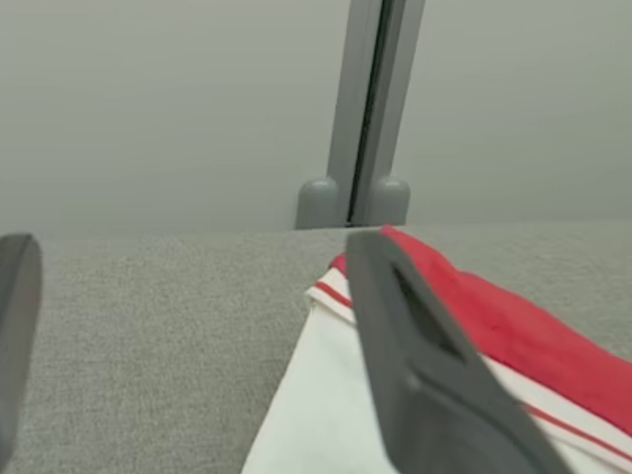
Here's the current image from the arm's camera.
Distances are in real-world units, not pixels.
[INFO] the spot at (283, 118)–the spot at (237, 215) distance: 11.0 cm
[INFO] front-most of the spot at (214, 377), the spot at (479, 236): the spot at (214, 377)
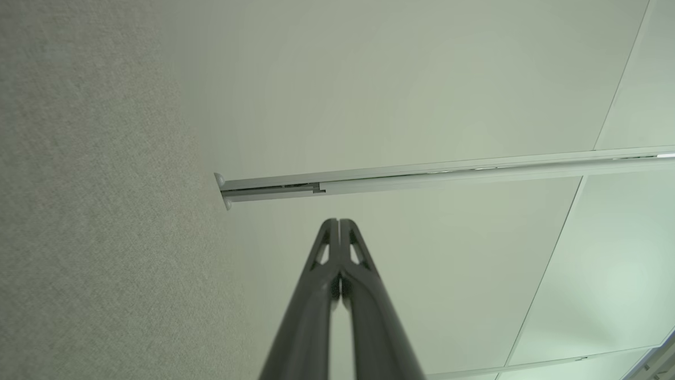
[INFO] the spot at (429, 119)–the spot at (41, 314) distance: 73.4 cm
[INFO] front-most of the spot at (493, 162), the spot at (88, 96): the spot at (88, 96)
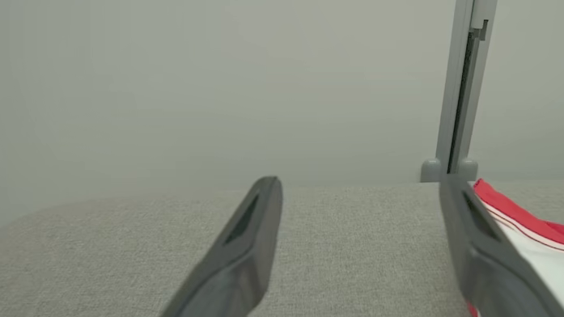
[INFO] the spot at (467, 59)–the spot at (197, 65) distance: 47.6 cm
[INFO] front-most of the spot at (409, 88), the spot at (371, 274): the spot at (371, 274)
